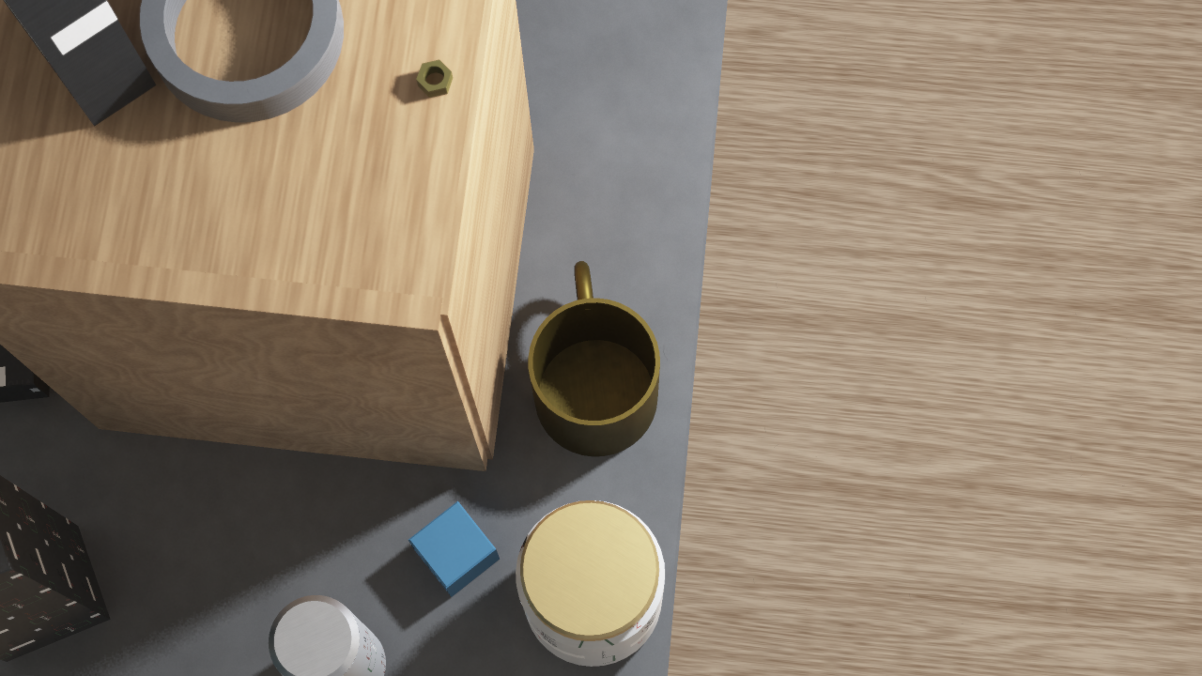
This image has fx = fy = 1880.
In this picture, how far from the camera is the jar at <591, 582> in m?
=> 1.1 m
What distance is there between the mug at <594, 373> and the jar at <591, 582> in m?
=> 0.2 m
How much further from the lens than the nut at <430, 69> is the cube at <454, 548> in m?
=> 0.2 m
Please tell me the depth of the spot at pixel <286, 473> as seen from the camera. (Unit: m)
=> 1.3 m
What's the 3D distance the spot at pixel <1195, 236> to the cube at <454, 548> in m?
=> 1.2 m
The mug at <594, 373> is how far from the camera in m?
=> 1.3 m
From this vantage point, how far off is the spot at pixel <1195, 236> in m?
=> 2.1 m
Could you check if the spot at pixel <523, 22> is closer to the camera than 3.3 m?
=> yep
